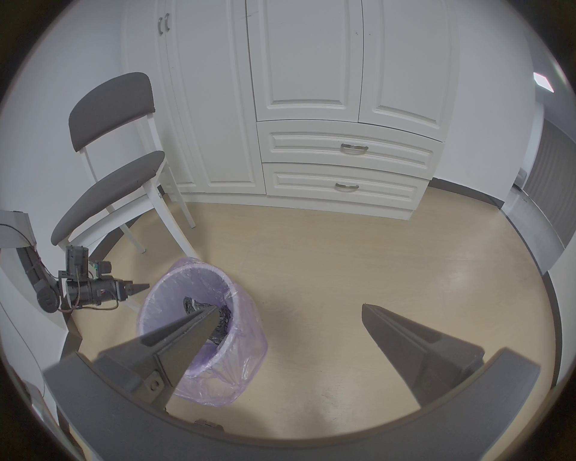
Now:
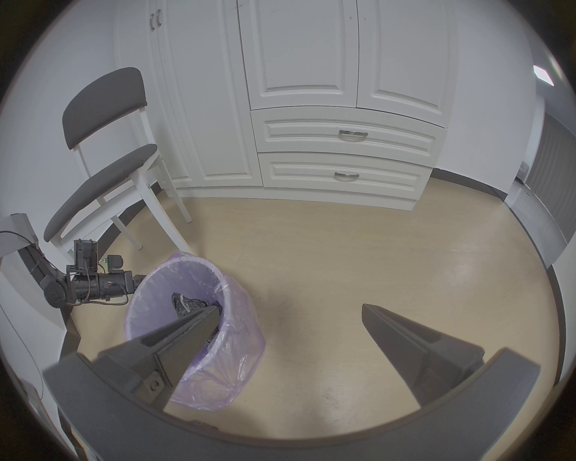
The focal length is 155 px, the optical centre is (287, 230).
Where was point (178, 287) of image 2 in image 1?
[190, 292]
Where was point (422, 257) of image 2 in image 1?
[418, 266]
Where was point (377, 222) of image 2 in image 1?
[375, 231]
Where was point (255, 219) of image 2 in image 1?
[258, 226]
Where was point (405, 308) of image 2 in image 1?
[400, 314]
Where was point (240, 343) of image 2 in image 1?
[249, 344]
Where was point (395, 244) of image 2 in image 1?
[392, 252]
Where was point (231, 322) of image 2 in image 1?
[239, 325]
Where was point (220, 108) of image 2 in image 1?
[227, 118]
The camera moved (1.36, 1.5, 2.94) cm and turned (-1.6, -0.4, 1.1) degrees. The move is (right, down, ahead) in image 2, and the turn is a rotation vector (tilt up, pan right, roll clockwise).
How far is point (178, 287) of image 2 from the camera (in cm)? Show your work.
Same point in image 1: (190, 292)
Lens distortion: too large to triangulate
Depth by eye ~ 29.6 cm
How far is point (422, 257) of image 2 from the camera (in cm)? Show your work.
Same point in image 1: (418, 266)
Lens distortion: too large to triangulate
Depth by eye ~ 49.4 cm
